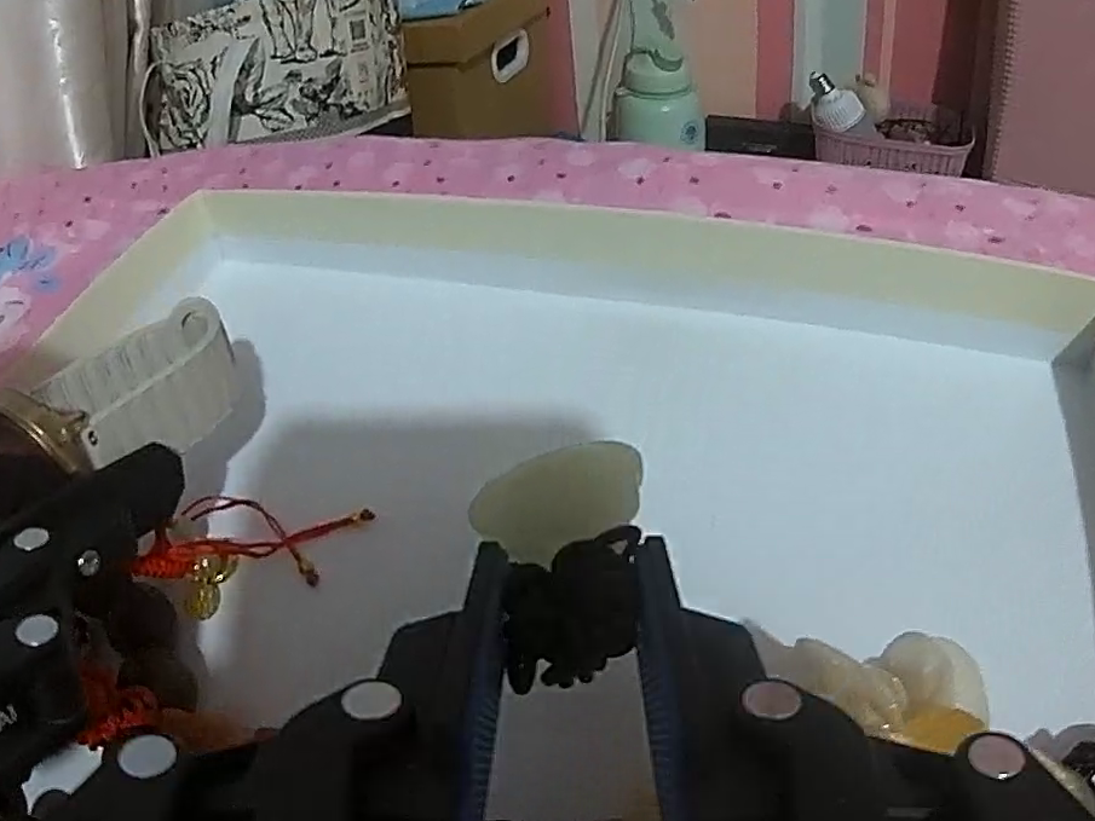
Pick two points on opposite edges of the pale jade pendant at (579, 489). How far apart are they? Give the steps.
Real size: about 3.2 cm
Opposite edges: (482, 540), (642, 458)
Size in pixels = sqrt((642 - 482)^2 + (540 - 458)^2) = 180 px
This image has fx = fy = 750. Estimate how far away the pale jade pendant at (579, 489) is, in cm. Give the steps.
Distance from the camera = focal length * real size / size in pixels = 750 * 3.2 / 180 = 13.3 cm
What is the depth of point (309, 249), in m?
0.267
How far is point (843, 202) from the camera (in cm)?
26.4
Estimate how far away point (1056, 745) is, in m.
0.119
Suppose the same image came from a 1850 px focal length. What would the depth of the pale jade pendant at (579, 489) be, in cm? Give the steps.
Distance from the camera = focal length * real size / size in pixels = 1850 * 3.2 / 180 = 32.9 cm
